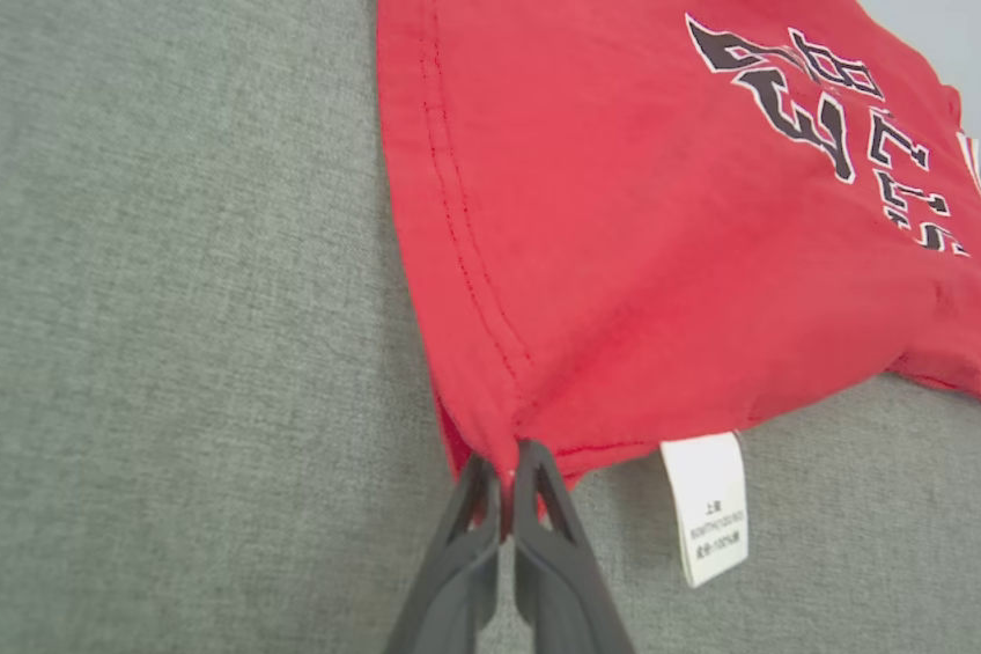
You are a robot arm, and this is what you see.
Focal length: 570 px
### Which way must the small white care tag move to be centred horizontally in the photo, right or left?
left

### Does the garment at (709, 239) have to move left or right to be centred horizontally in the picture?
left

### Image-space vertical direction of the small white care tag relative to the garment at (709, 239): up or down?
down

